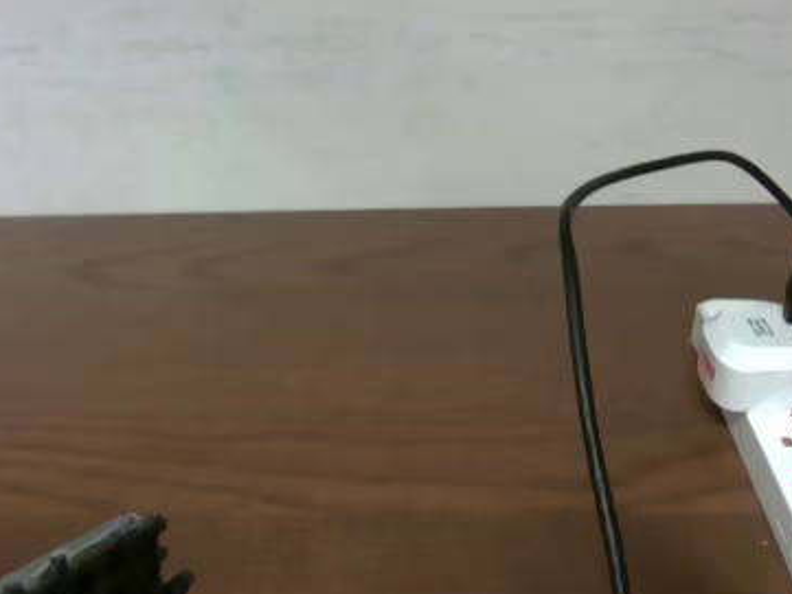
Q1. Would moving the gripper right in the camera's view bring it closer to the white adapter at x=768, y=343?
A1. yes

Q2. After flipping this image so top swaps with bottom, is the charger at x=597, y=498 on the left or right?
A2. right

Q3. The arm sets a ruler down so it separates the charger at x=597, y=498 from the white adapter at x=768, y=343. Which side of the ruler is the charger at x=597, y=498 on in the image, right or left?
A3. left

